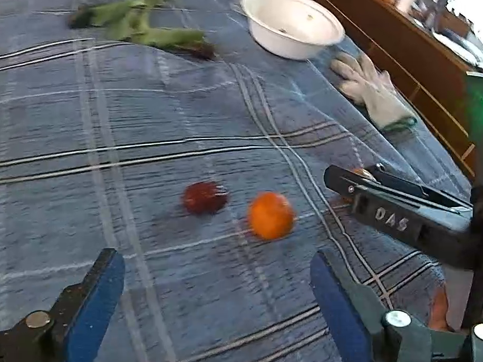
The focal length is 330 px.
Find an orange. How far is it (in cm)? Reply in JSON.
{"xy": [270, 213], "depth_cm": 20.6}
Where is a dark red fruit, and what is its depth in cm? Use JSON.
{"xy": [206, 196], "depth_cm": 21.4}
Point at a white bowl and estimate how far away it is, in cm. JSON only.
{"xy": [293, 27], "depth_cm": 46.3}
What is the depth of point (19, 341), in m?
0.060
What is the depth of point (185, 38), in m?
0.369
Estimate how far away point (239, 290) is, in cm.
18.7
